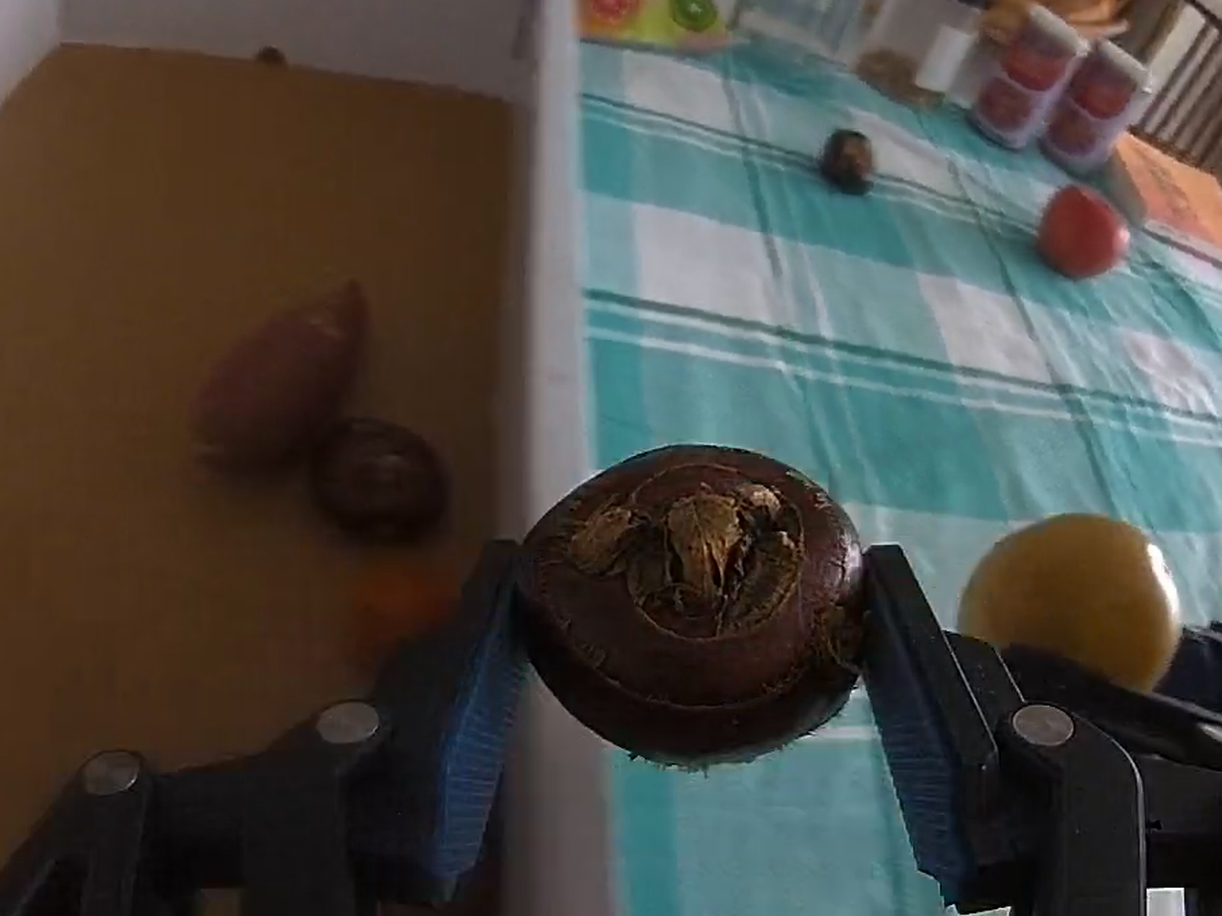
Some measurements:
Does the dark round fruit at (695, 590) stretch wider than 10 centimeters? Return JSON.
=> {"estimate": false}
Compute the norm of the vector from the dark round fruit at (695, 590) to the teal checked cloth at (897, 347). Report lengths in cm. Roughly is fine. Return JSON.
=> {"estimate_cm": 35}
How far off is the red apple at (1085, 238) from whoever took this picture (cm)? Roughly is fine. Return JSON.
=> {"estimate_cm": 53}
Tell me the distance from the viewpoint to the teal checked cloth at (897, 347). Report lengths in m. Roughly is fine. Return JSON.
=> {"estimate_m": 0.43}
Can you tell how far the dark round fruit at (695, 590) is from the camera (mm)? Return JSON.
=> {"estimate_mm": 100}
